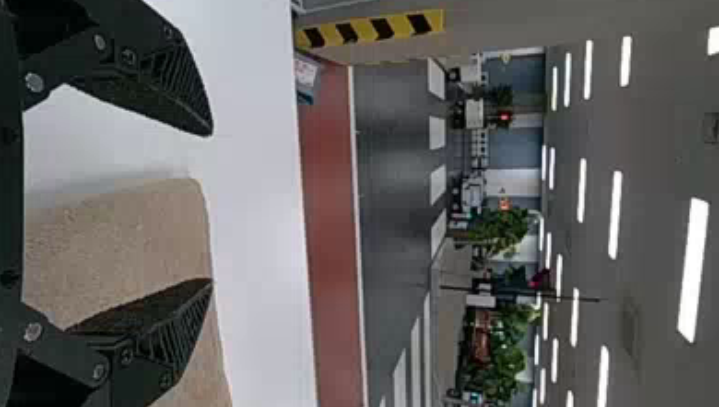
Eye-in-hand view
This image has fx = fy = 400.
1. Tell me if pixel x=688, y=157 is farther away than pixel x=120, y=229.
Yes.
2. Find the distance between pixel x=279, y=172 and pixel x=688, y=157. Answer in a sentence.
The actual distance between pixel x=279, y=172 and pixel x=688, y=157 is close to 4.44 meters.
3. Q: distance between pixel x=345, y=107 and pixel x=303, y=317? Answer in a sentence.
The segment joining pixel x=345, y=107 and pixel x=303, y=317 has a length of 2.68 meters.
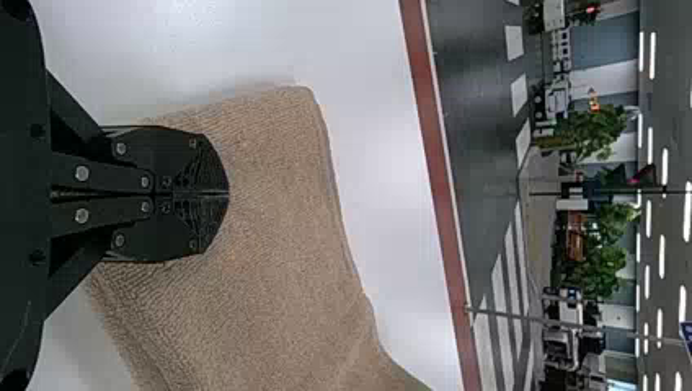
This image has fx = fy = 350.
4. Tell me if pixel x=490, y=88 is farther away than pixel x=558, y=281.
No.
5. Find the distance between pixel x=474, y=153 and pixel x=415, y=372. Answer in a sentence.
The actual distance between pixel x=474, y=153 and pixel x=415, y=372 is close to 3.78 meters.
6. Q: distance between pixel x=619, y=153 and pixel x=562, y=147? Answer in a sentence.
The segment joining pixel x=619, y=153 and pixel x=562, y=147 has a length of 6.16 meters.
